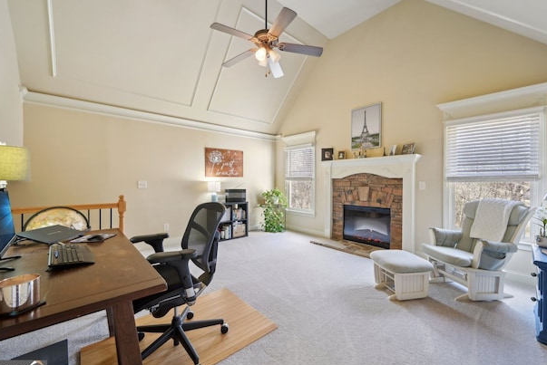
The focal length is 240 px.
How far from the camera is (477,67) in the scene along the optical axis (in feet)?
9.91

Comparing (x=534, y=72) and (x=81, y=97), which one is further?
(x=81, y=97)

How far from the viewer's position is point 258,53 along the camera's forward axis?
2.59 metres

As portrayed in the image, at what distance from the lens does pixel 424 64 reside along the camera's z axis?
3.51 metres

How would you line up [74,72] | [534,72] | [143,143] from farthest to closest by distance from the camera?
[143,143] > [74,72] > [534,72]

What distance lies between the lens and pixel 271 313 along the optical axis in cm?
218

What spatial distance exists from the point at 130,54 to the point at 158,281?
12.1 ft

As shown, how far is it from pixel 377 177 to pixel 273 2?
11.0 ft

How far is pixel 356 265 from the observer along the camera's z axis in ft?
11.0

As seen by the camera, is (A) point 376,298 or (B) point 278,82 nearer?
(A) point 376,298

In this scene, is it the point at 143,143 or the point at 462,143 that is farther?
the point at 143,143

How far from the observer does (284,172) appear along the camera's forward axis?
592 cm

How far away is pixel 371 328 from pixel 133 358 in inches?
69.2

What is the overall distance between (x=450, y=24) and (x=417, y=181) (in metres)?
2.22

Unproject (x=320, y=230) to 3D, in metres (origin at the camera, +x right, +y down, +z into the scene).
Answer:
(1.04, 1.05, 5.07)

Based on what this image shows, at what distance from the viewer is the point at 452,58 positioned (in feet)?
10.6

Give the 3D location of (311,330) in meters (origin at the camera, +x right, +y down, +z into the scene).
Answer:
(0.32, 1.23, 1.93)

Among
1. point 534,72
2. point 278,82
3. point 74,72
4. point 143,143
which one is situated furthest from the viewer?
point 278,82

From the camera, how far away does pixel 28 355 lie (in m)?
1.26

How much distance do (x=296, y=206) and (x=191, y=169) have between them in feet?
8.26

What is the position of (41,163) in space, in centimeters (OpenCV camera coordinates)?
(-322, -26, 337)

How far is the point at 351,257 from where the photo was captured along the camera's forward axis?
12.1 ft

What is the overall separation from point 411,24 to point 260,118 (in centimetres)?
321
